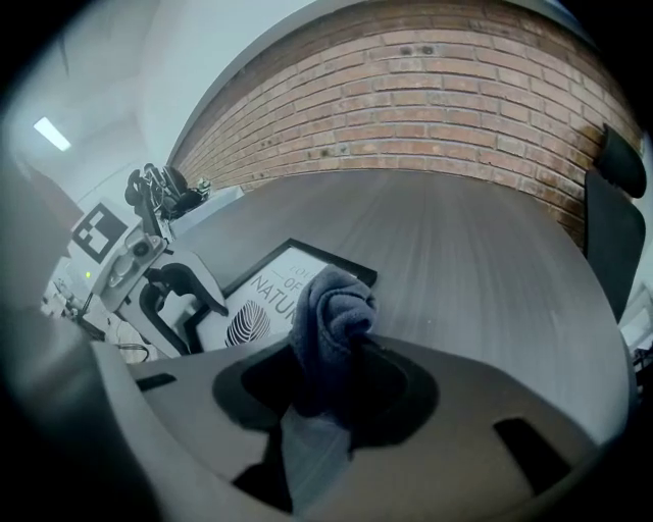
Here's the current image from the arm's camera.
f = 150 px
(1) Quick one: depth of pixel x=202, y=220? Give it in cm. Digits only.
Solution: 54.8
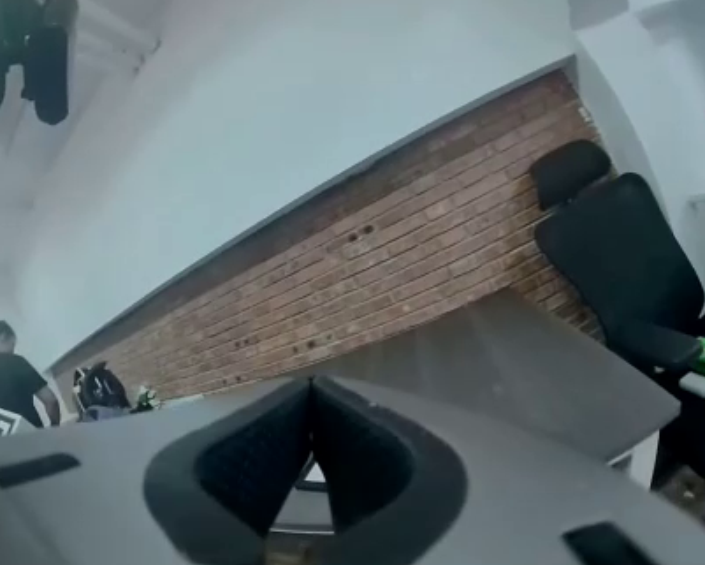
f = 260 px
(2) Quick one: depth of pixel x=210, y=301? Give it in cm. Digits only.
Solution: 131.7
